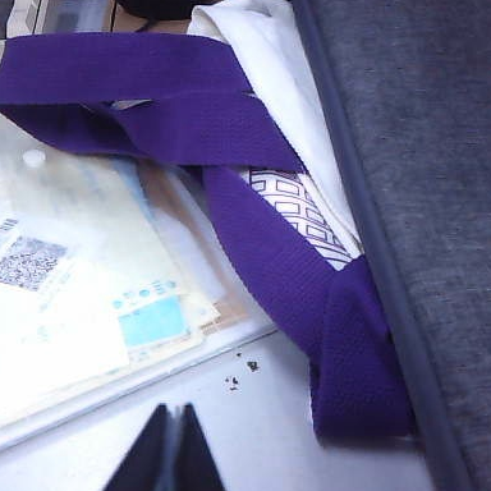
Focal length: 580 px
Input: Tell me the sideways offset of the grey laptop sleeve seen at x=478, y=140 relative to the end effector.
a: 0.11 meters right
b: 0.11 meters left
Output: a
Input: Is the purple strap seen at x=196, y=140 less than 0.3 meters away from the gripper tips or not?
a: No
b: Yes
Output: b
Input: Along the line the hand is pointing, how far ahead of the fingertips does the grey laptop sleeve seen at x=478, y=140 lie?
a: 0.16 meters
b: 0.09 meters
Output: a
